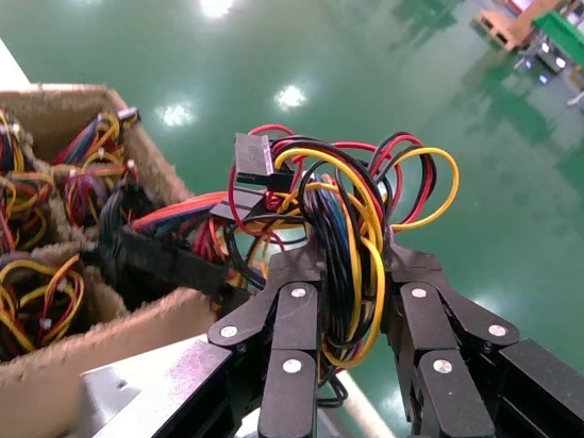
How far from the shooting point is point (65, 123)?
0.50m

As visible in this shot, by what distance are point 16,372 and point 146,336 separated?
97 millimetres

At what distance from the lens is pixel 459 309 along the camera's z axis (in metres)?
0.10

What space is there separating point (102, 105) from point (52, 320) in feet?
0.79

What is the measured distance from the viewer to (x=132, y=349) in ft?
1.26

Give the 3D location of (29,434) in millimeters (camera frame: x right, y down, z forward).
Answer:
(-207, 171, 372)

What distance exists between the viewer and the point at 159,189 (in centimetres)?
47.7

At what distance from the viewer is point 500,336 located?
0.309 feet

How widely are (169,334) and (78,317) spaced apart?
0.279 feet

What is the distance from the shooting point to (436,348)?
9.1 cm

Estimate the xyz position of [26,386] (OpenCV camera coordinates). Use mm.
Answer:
(-182, 115, 325)

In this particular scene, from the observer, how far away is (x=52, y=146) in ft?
1.68

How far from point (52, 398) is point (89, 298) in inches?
3.49

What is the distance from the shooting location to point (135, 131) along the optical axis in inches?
19.51

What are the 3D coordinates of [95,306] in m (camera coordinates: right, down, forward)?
(-0.171, 0.077, 0.413)

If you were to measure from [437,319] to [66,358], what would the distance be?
12.35 inches

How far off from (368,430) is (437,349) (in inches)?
19.47

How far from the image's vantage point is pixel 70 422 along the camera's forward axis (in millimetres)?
400
